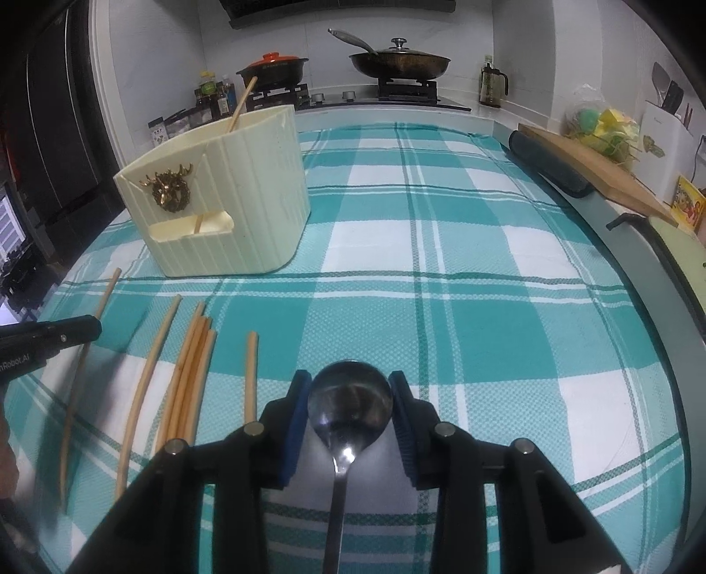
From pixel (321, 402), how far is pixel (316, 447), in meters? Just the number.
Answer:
0.051
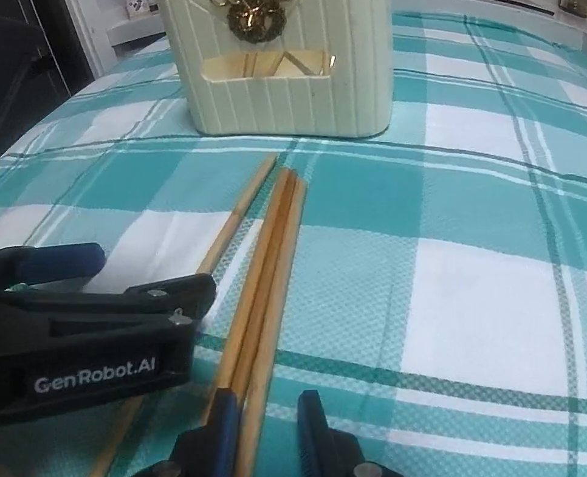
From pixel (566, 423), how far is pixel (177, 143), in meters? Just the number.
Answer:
0.311
